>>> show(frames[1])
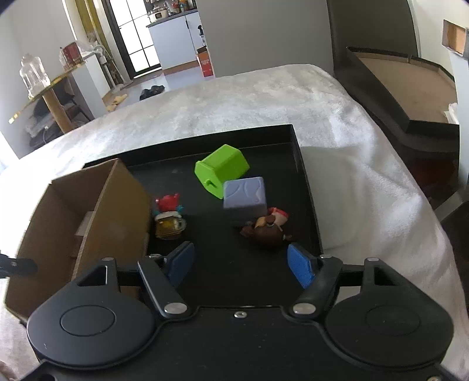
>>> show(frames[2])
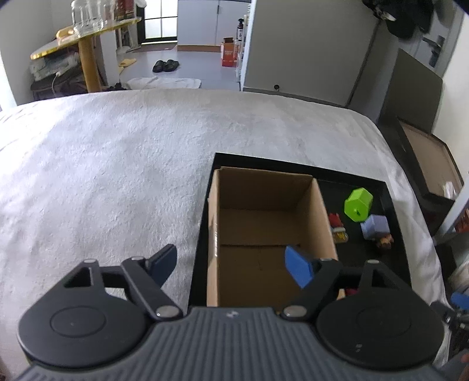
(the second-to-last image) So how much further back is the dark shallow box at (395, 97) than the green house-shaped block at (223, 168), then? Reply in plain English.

9.0 cm.

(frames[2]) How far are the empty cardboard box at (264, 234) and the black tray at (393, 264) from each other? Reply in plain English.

Best guess: 27.8 cm.

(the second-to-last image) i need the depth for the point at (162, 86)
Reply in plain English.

Somewhere near 191.5 cm.

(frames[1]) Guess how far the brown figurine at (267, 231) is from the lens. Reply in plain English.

Around 20.2 cm.

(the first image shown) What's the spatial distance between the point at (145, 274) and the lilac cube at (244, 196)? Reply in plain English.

roughly 14.8 cm

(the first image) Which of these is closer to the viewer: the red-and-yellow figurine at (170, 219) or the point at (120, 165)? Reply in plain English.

That would be the point at (120, 165).

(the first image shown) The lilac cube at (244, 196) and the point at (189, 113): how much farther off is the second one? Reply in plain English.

Roughly 25.7 cm farther from the camera.

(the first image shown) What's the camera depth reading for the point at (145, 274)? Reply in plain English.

Estimated at 7.5 cm.

